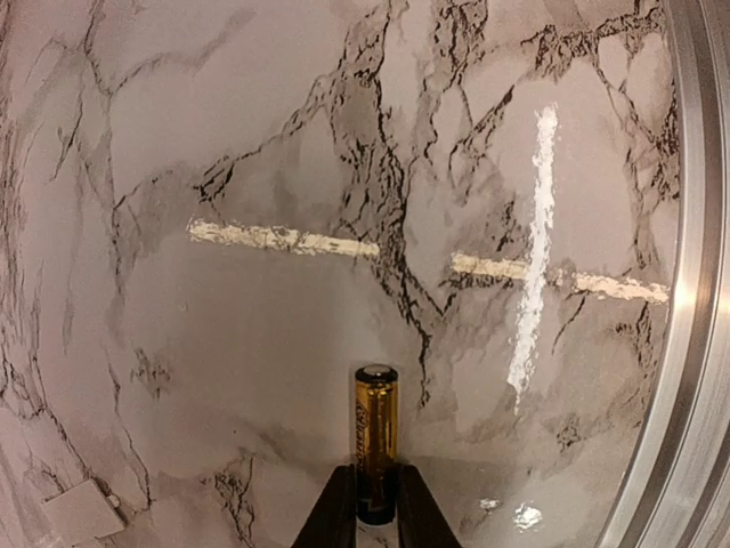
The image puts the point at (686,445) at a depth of 3 inches.
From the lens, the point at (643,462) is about 3 inches away.
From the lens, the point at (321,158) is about 4 inches away.
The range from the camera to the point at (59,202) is 4 inches.
